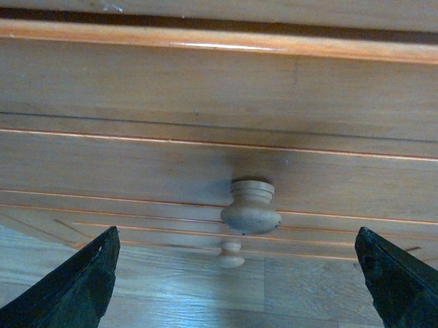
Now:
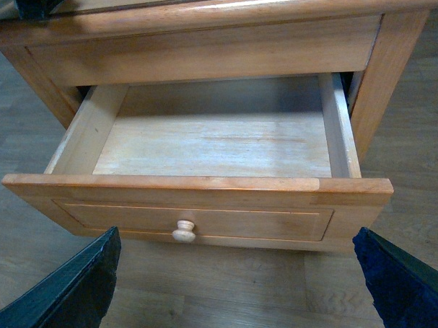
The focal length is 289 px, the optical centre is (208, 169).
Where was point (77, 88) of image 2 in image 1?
out of view
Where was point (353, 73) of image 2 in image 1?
out of view
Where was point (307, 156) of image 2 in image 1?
out of view
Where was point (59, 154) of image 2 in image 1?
out of view
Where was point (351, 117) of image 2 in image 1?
out of view
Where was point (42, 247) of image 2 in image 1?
out of view
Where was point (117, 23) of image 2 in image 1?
out of view
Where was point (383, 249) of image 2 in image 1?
on the gripper
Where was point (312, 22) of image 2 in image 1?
out of view
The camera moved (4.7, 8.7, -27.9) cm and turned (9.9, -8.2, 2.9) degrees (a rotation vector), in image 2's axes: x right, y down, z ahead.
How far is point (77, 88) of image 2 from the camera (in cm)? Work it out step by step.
Same point in image 1: out of view, so can't triangulate
Depth ≈ 39.1 cm
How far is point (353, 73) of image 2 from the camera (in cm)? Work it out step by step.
Same point in image 1: out of view, so can't triangulate
Depth ≈ 31.8 cm
